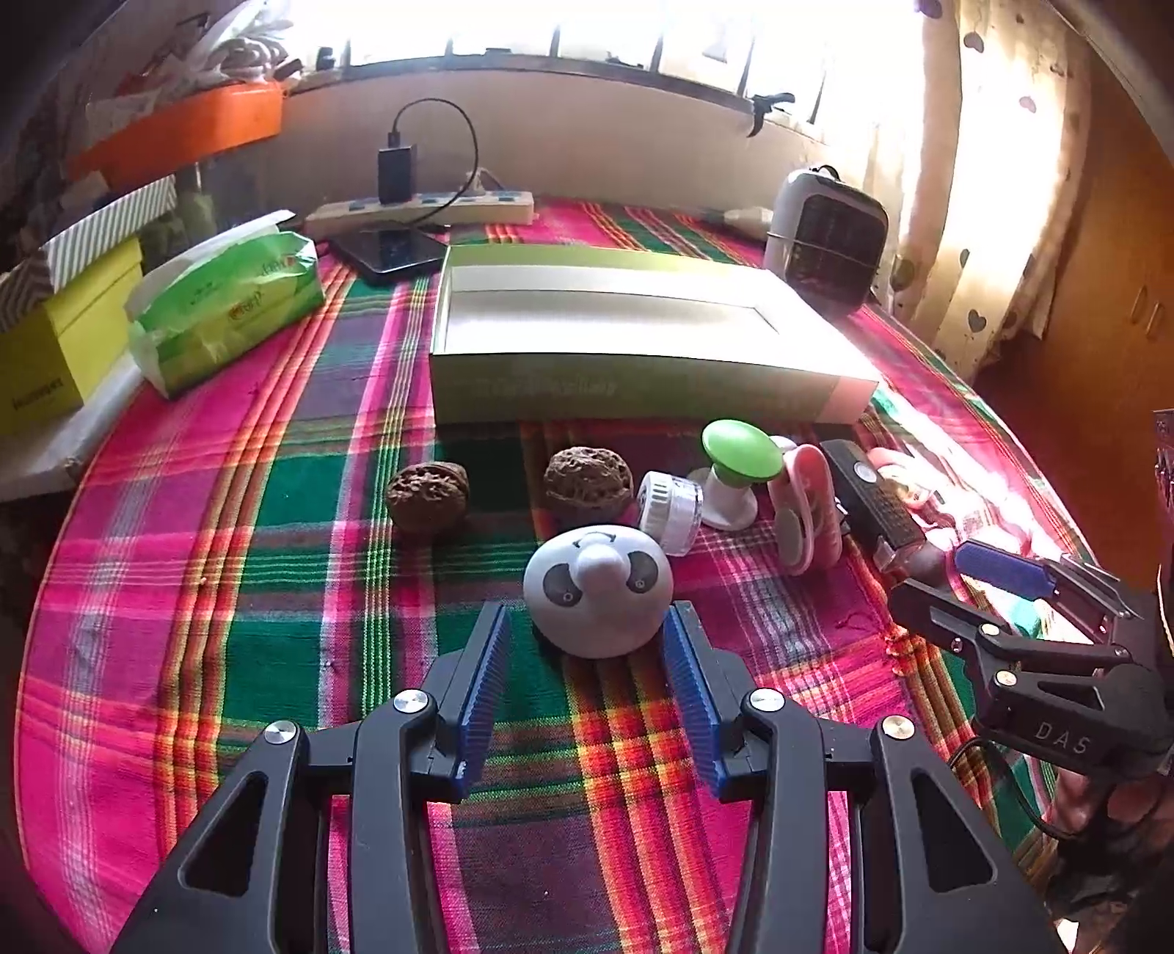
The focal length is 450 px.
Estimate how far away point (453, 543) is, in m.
0.15
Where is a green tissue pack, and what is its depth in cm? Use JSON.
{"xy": [227, 308], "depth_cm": 19.0}
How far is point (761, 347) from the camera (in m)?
0.28
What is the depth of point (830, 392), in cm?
21.5
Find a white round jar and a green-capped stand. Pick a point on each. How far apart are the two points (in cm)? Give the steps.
White round jar: at (669, 510), depth ~ 14.6 cm
Green-capped stand: at (740, 451), depth ~ 15.9 cm
Gap in the image plane ~ 3.6 cm
Depth gap = 15.9 - 14.6 = 1.3 cm
Straight-line distance = sqrt(gap in the image plane**2 + depth gap**2) = sqrt(3.6**2 + 1.3**2) = 3.8 cm
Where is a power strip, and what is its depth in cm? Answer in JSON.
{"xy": [422, 209], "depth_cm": 37.5}
